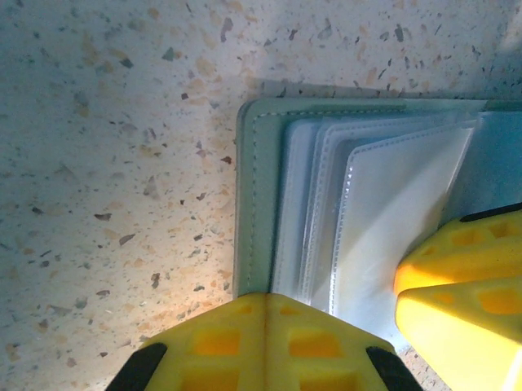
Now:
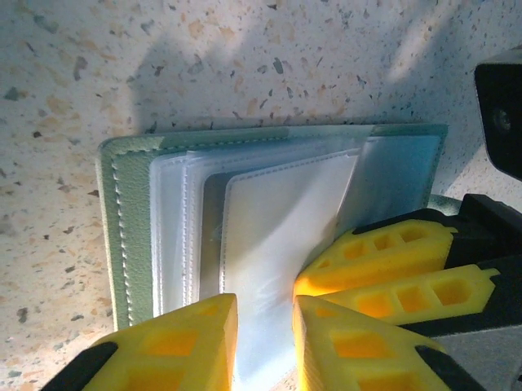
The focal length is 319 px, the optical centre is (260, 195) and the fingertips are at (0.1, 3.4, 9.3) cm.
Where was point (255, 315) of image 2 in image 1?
[359, 298]
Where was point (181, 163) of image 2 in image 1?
[311, 129]
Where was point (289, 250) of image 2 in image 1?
[397, 232]
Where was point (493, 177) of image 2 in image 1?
out of view
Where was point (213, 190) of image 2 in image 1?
[339, 159]
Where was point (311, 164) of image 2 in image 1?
[427, 137]
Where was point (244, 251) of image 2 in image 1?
[358, 225]
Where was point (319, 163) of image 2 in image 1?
[435, 136]
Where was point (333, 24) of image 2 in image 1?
out of view
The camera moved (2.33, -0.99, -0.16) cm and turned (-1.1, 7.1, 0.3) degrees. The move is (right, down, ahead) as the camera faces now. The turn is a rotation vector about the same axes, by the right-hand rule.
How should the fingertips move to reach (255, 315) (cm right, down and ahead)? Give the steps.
In image 1: (359, 298)
Lens distortion: small
With the camera's turn undone = (359, 298) rotated by (1.1, -7.1, -0.3) degrees = (317, 288)
Parallax in x = 317 - 255 = 62 px
Pixels from centre = 317 - 260 = 57 px
Depth = (focal length × move right - pixels from centre × move ahead) / parallax = (319 × 2.33 - 57 × (-0.16)) / 62 = (743.27 - (-9.12)) / 62 = 752.39 / 62 = 12.1 cm
Right of the camera = (x - centre x) × depth / focal length = (255 - 260) × 12.1 / 319 = -0.2 cm
Down from the camera = (y - centre y) × depth / focal length = (315 - 195) × 12.1 / 319 = 4.6 cm
Offset = (right, down, depth) - fingertips = (-0.2, 4.6, 12.1) - (0.1, 3.4, 9.3) = (-0.3, 1.2, 2.8) cm
Between the fingers? no
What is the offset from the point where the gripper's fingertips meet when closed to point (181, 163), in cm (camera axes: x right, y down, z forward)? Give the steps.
In image 1: (311, 129)
Lens distortion: small
With the camera's turn undone = (311, 129) rotated by (1.1, -7.1, -0.3) degrees = (271, 123)
Parallax in x = 271 - 181 = 90 px
Pixels from centre = 271 - 260 = 11 px
Depth = (focal length × move right - pixels from centre × move ahead) / parallax = (319 × 2.33 - 11 × (-0.16)) / 90 = (743.27 - (-1.76)) / 90 = 745.03 / 90 = 8.3 cm
Right of the camera = (x - centre x) × depth / focal length = (181 - 260) × 8.3 / 319 = -2.1 cm
Down from the camera = (y - centre y) × depth / focal length = (163 - 195) × 8.3 / 319 = -0.8 cm
Offset = (right, down, depth) - fingertips = (-2.1, -0.8, 8.3) - (0.1, 3.4, 9.3) = (-2.2, -4.2, -1.0) cm
Between the fingers? no
